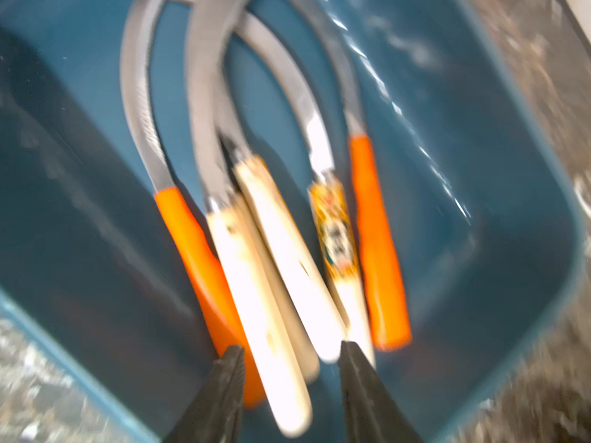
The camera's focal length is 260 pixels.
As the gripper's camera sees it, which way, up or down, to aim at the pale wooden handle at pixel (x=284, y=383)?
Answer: Down.
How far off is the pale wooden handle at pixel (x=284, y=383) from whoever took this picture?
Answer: 143 mm.
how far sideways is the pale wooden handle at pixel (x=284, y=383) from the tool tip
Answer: Left by 5 mm.
